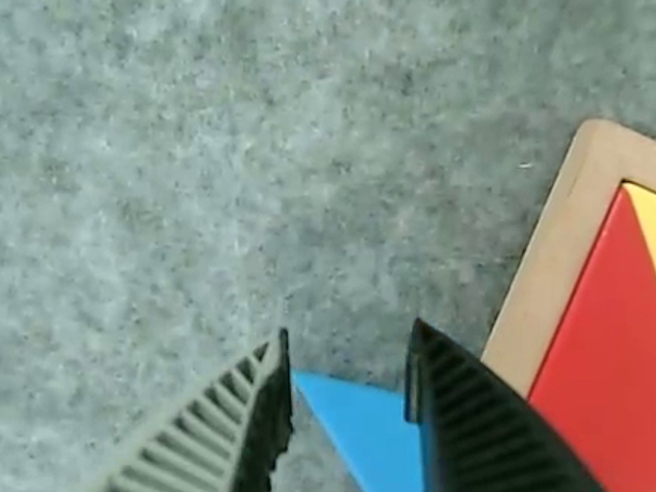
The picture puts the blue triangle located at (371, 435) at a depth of 14cm.
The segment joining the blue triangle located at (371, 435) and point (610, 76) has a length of 10cm.
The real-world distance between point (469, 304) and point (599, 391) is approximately 3cm.
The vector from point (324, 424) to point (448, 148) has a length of 7cm.
